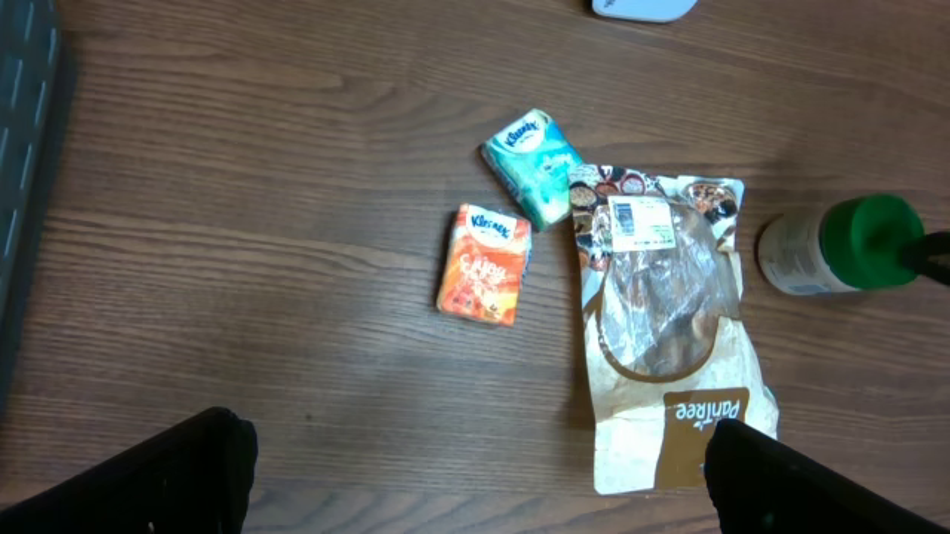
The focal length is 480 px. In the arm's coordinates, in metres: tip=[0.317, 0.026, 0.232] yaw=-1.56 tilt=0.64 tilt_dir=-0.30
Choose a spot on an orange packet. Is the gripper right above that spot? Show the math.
Orange packet: pixel (490, 246)
Spot straight below the gripper: (396, 370)
Gap right in the picture ≈ 0.056 m
Gap up in the picture ≈ 0.081 m
Picture right, in the arm's axes = (cos(yaw), sin(yaw)) = (cos(-1.56), sin(-1.56)) = (0.011, -1.000)
Picture up, in the arm's axes = (-sin(yaw), cos(yaw)) = (1.000, 0.011)
Move = gap right * picture right + gap up * picture up = 0.056 * (0.011, -1.000) + 0.081 * (1.000, 0.011) = (0.082, -0.055) m
Target = tip + move = (0.317, 0.026) + (0.082, -0.055) = (0.399, -0.029) m
Length of the move = sqrt(0.082^2 + (-0.055)^2) = 0.099 m
Lined up (within 0.02 m)? 0.099 >= 0.02, so no
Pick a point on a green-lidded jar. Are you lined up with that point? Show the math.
Green-lidded jar: pixel (829, 249)
Spot straight below the gripper: (396, 370)
Gap right in the picture ≈ 0.295 m
Gap up in the picture ≈ 0.086 m
Picture right, in the arm's axes = (cos(yaw), sin(yaw)) = (cos(-1.56), sin(-1.56)) = (0.011, -1.000)
Picture up, in the arm's axes = (-sin(yaw), cos(yaw)) = (1.000, 0.011)
Move = gap right * picture right + gap up * picture up = 0.295 * (0.011, -1.000) + 0.086 * (1.000, 0.011) = (0.089, -0.294) m
Target = tip + move = (0.317, 0.026) + (0.089, -0.294) = (0.406, -0.268) m
Length of the move = sqrt(0.089^2 + (-0.294)^2) = 0.307 m
Lined up (within 0.02 m)? 0.307 >= 0.02, so no
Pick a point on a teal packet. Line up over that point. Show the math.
Teal packet: pixel (532, 157)
Spot straight below the gripper: (396, 370)
Gap right in the picture ≈ 0.087 m
Gap up in the picture ≈ 0.147 m
Picture right, in the arm's axes = (cos(yaw), sin(yaw)) = (cos(-1.56), sin(-1.56)) = (0.011, -1.000)
Picture up, in the arm's axes = (-sin(yaw), cos(yaw)) = (1.000, 0.011)
Move = gap right * picture right + gap up * picture up = 0.087 * (0.011, -1.000) + 0.147 * (1.000, 0.011) = (0.148, -0.085) m
Target = tip + move = (0.317, 0.026) + (0.148, -0.085) = (0.465, -0.059) m
Length of the move = sqrt(0.148^2 + (-0.085)^2) = 0.171 m
Lined up before moving (within 0.02 m)? 0.171 >= 0.02, so no
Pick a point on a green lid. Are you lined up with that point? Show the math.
Green lid: pixel (872, 224)
Spot straight below the gripper: (396, 370)
Gap right in the picture ≈ 0.314 m
Gap up in the picture ≈ 0.102 m
Picture right, in the arm's axes = (cos(yaw), sin(yaw)) = (cos(-1.56), sin(-1.56)) = (0.011, -1.000)
Picture up, in the arm's axes = (-sin(yaw), cos(yaw)) = (1.000, 0.011)
Move = gap right * picture right + gap up * picture up = 0.314 * (0.011, -1.000) + 0.102 * (1.000, 0.011) = (0.105, -0.313) m
Target = tip + move = (0.317, 0.026) + (0.105, -0.313) = (0.422, -0.287) m
Length of the move = sqrt(0.105^2 + (-0.313)^2) = 0.330 m
Lined up (within 0.02 m)? 0.330 >= 0.02, so no
